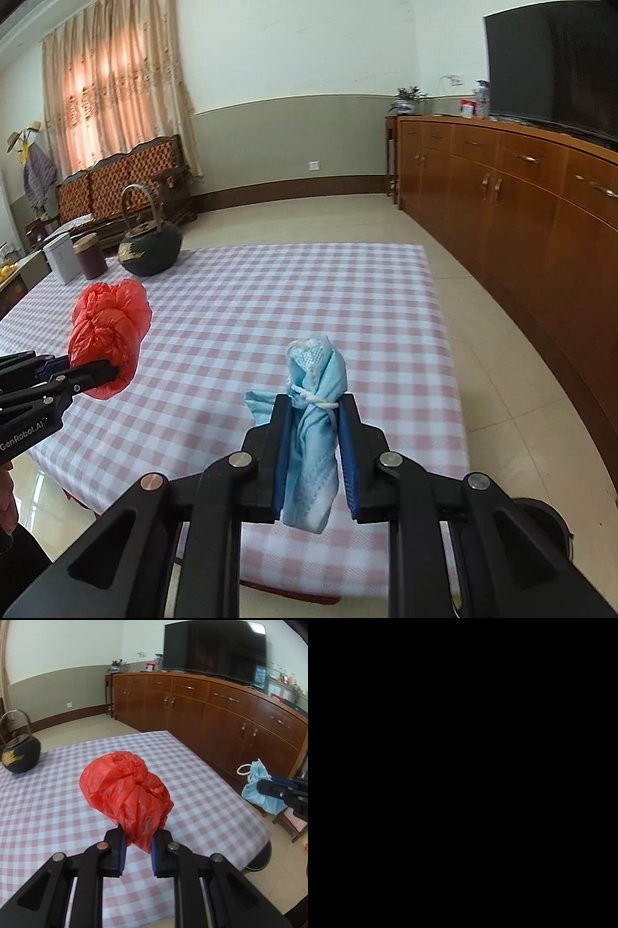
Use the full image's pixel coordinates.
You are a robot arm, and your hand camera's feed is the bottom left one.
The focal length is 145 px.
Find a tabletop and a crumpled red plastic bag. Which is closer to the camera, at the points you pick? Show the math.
Tabletop: pixel (24, 809), depth ≈ 24.4 cm
Crumpled red plastic bag: pixel (126, 789), depth ≈ 9.7 cm
Depths: 9.7 < 24.4
Closer: crumpled red plastic bag
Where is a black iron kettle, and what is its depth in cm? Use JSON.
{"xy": [21, 755], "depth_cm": 30.3}
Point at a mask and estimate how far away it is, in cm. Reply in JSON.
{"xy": [252, 791], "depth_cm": 13.8}
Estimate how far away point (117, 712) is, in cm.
204.5
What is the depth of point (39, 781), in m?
0.317
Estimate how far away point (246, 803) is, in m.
0.266
